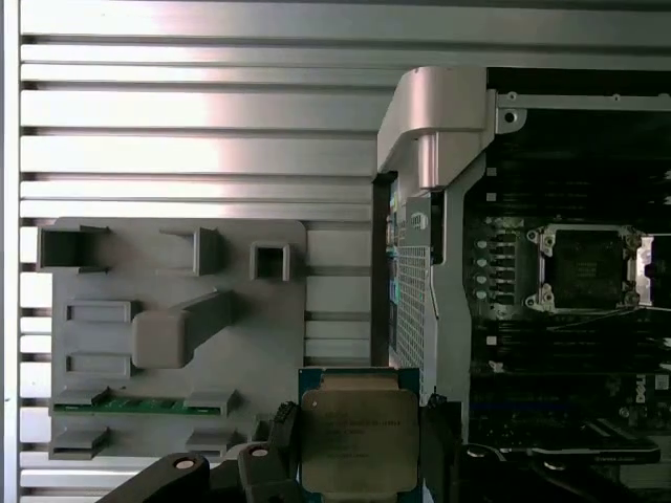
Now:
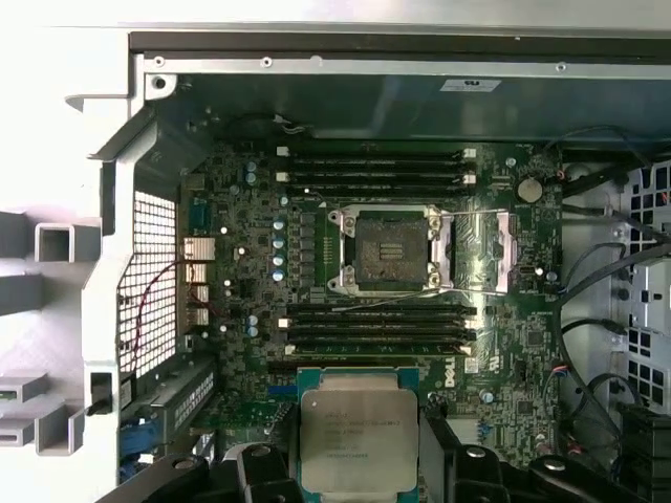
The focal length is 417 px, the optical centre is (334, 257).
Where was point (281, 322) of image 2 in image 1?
[489, 339]
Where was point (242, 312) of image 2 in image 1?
hidden
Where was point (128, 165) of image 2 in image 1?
[458, 194]
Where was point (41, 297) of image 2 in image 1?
[233, 312]
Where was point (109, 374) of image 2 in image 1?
[459, 402]
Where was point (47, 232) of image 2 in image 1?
[260, 249]
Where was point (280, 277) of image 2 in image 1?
[484, 295]
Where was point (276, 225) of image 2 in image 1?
[480, 244]
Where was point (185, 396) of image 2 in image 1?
hidden
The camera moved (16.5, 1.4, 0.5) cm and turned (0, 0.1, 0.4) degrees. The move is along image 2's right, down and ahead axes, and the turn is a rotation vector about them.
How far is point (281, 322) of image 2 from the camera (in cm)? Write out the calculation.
Same point in image 1: (489, 339)
Lens distortion: small
Without the rotation = (489, 339) rotated by (0, -0.1, -0.4) degrees = (489, 338)
Disparity in x = 489 - 281 = 208 px
Pixels from centre = 489 - 334 = 155 px
Depth = (focal length · move right - pixels from centre · move ahead) / disparity = (417 · 16.5 - 155 · 0.5) / 208 = (6880.5 - 77.5) / 208 = 6803 / 208 = 32.7 cm
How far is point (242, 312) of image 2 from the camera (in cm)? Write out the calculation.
Same point in image 1: hidden, so can't triangulate
Depth ≈ 34.2 cm
